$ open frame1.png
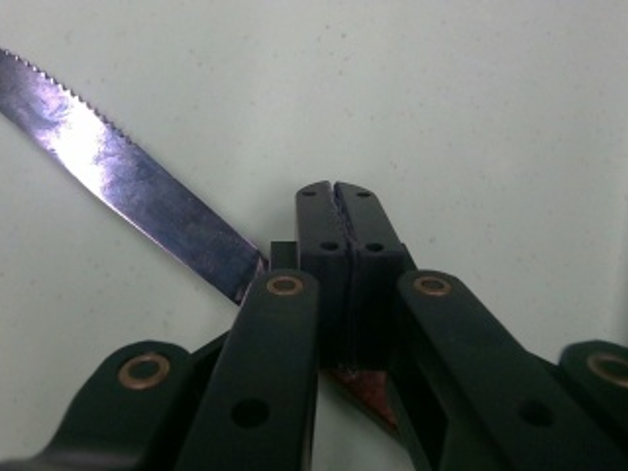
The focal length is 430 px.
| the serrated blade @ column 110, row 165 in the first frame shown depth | 4.1 inches |
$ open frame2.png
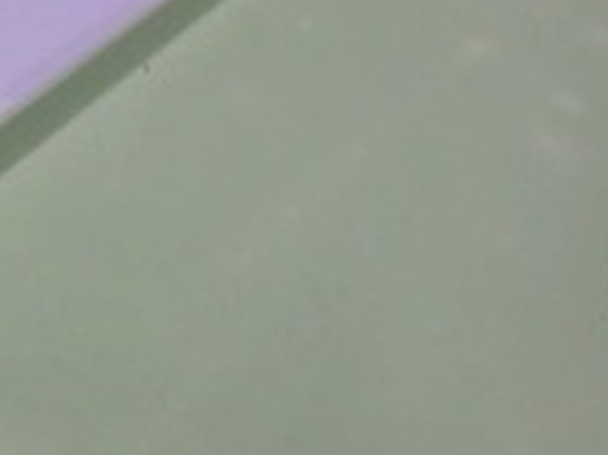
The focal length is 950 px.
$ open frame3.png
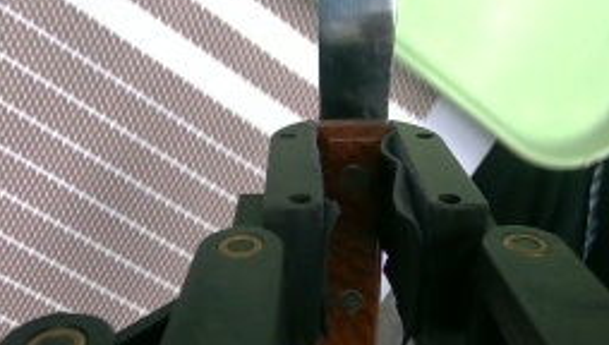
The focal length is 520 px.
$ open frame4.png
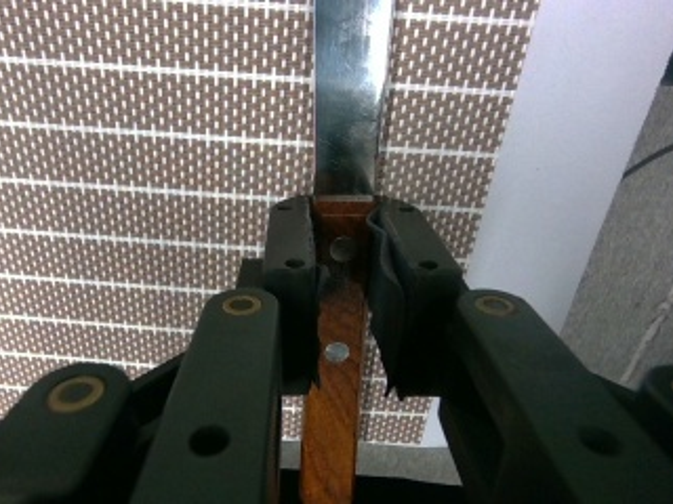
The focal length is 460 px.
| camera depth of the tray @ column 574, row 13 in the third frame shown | 7.3 inches |
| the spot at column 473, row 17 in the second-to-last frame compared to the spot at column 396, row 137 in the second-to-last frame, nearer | the spot at column 396, row 137 in the second-to-last frame |
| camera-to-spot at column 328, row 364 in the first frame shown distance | 3.3 inches |
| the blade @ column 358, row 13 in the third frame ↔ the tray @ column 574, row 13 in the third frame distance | 5.0 inches |
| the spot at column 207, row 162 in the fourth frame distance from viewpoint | 3.9 inches |
